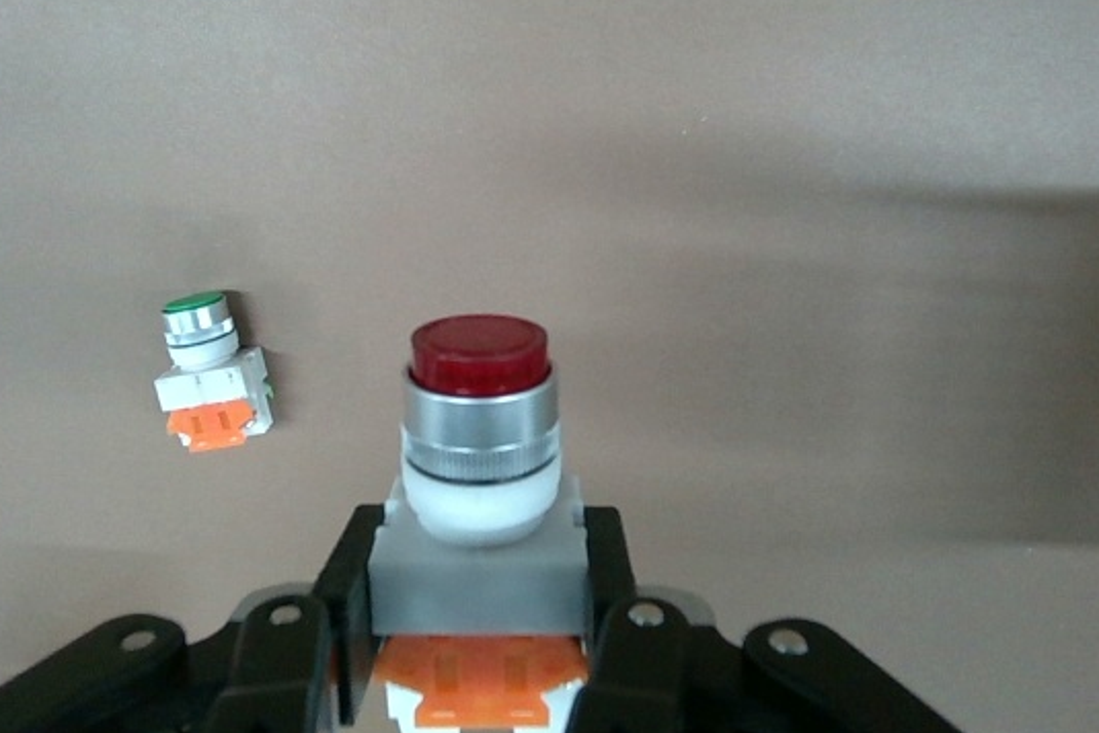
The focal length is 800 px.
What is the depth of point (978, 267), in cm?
35.6
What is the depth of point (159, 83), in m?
0.327
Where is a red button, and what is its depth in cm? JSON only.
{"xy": [475, 356], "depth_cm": 12.8}
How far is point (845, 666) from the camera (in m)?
0.103
